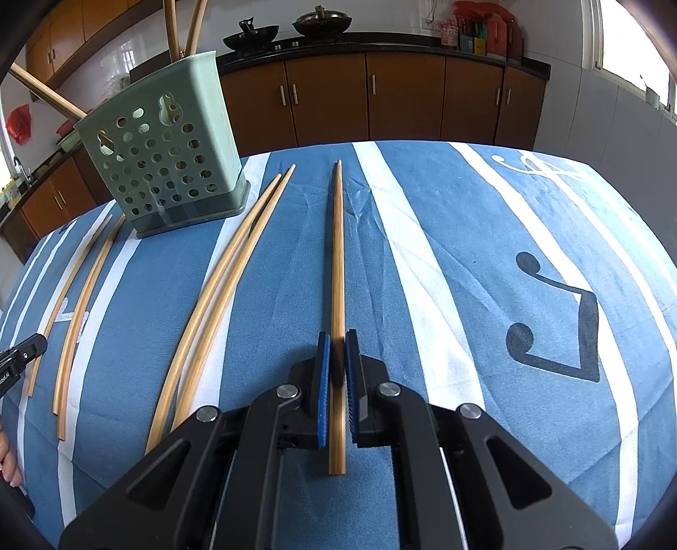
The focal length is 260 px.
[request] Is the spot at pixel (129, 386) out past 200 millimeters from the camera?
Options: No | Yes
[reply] No
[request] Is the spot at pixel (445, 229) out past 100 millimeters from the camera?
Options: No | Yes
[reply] Yes
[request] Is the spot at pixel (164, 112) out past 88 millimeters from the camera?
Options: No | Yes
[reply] Yes
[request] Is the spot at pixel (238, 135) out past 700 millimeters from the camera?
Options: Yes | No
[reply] Yes
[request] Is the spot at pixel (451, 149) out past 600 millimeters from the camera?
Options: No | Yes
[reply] No
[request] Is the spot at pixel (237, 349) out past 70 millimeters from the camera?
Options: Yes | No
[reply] Yes
